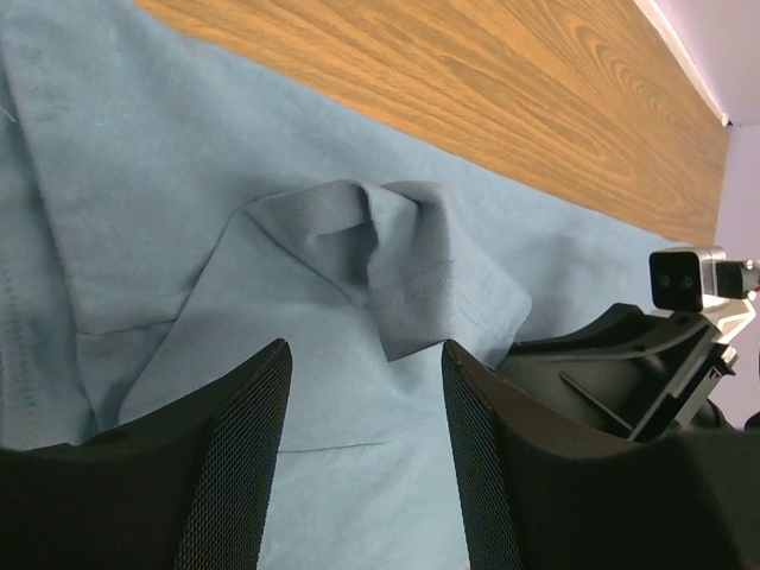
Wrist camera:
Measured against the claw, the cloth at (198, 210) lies left.
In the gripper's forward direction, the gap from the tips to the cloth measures 4.4 cm.
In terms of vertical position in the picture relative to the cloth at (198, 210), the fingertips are further down.
